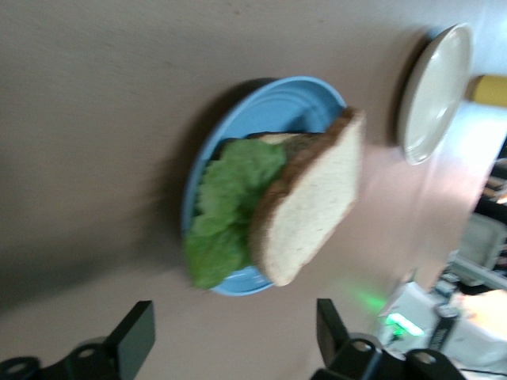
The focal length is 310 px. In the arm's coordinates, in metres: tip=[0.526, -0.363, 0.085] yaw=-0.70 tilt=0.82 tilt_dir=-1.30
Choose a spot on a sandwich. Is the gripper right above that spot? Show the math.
Sandwich: pixel (312, 206)
Where the gripper would land: (157, 232)
Gap right in the picture ≈ 0.099 m
Gap up in the picture ≈ 0.009 m
Picture right, in the arm's axes = (cos(yaw), sin(yaw)) = (cos(-0.70), sin(-0.70)) = (0.765, -0.644)
Picture up, in the arm's axes = (-sin(yaw), cos(yaw)) = (0.644, 0.765)
Move = gap right × picture right + gap up × picture up = 0.099 × (0.765, -0.644) + 0.009 × (0.644, 0.765) = (0.082, -0.057) m
Goal = tip + move = (0.526, -0.363) + (0.082, -0.057) = (0.608, -0.420) m
Distance to move = √(0.082² + (-0.057)²) = 0.100 m
Lined up (within 0.02 m)? 0.100 ≥ 0.02, so no
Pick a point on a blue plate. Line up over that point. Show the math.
Blue plate: pixel (276, 107)
Where the gripper would land: (157, 232)
Gap right in the picture ≈ 0.114 m
Gap up in the picture ≈ 0.073 m
Picture right, in the arm's axes = (cos(yaw), sin(yaw)) = (cos(-0.70), sin(-0.70)) = (0.765, -0.644)
Picture up, in the arm's axes = (-sin(yaw), cos(yaw)) = (0.644, 0.765)
Move = gap right × picture right + gap up × picture up = 0.114 × (0.765, -0.644) + 0.073 × (0.644, 0.765) = (0.134, -0.018) m
Goal = tip + move = (0.526, -0.363) + (0.134, -0.018) = (0.660, -0.381) m
Distance to move = √(0.134² + (-0.018)²) = 0.135 m
Lined up already (within 0.02 m)? 0.135 ≥ 0.02, so no
